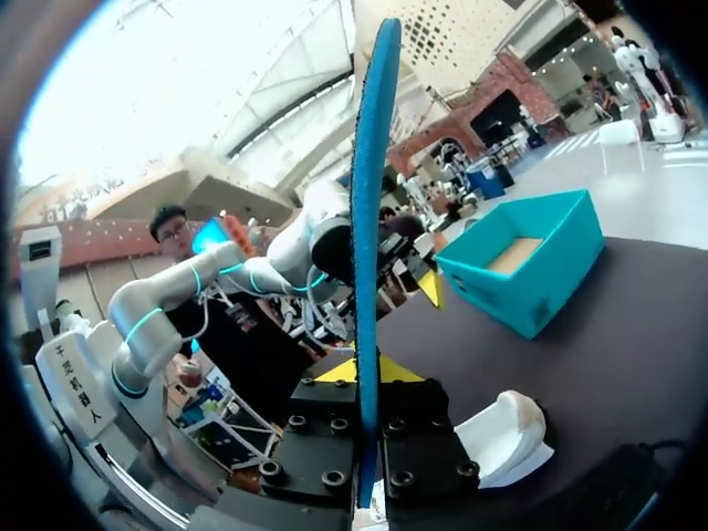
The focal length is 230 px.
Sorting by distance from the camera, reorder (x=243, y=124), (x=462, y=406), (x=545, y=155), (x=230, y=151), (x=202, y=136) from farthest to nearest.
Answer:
1. (x=230, y=151)
2. (x=243, y=124)
3. (x=202, y=136)
4. (x=545, y=155)
5. (x=462, y=406)

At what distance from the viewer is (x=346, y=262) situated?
286mm

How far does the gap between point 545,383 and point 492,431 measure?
141 millimetres

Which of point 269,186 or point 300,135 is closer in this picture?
point 300,135

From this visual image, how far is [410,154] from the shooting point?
6.095 meters

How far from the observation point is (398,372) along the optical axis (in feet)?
0.300

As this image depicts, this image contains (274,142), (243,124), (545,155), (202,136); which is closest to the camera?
(545,155)

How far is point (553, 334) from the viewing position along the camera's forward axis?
0.300 meters

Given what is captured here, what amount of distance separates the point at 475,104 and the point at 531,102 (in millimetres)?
1601

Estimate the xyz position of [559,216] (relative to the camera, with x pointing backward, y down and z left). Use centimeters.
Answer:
(-41.9, -13.6, -46.0)

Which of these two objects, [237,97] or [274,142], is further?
[274,142]

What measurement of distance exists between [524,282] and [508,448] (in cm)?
24.8

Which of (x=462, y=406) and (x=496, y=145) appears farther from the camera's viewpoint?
(x=496, y=145)

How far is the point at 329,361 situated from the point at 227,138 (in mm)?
7103

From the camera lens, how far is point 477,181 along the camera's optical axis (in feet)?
13.474

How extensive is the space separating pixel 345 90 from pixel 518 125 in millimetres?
5351

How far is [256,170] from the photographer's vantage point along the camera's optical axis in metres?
6.443

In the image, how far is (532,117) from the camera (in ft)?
12.751

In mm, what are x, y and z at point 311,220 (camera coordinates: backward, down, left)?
(-395, -90, 104)

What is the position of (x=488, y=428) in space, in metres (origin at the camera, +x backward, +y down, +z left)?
(-0.189, 0.172, -0.129)

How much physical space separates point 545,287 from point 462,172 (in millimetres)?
4873

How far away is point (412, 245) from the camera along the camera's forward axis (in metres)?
0.273

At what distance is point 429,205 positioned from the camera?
4.668 meters
